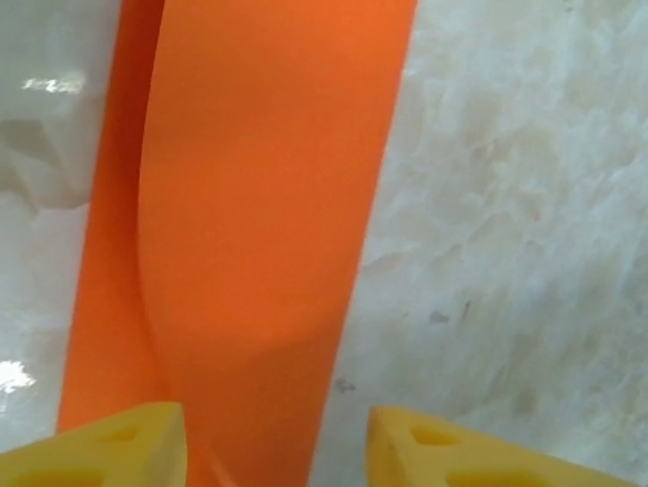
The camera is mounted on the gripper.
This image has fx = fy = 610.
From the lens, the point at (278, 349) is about 8 in away.
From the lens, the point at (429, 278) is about 9 in away.
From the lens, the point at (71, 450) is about 3 in away.
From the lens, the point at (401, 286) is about 9 in away.
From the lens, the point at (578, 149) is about 12 in away.
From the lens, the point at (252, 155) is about 6 in away.
